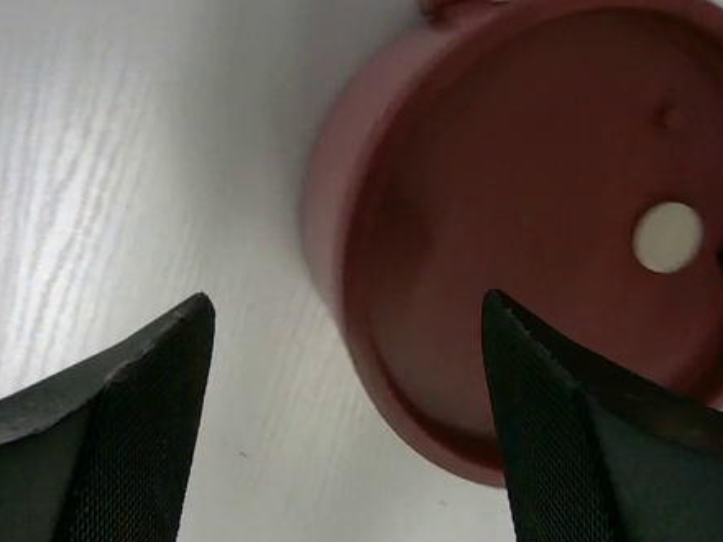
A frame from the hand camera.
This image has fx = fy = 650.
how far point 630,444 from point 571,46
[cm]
Approximately 12.4 centimeters
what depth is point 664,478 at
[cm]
Approximately 6.4 centimeters
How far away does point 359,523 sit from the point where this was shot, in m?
Approximately 0.273 meters
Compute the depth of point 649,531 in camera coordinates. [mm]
Approximately 67 millimeters
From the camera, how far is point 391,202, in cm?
Approximately 16.9 centimeters
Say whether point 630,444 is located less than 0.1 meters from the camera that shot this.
Yes
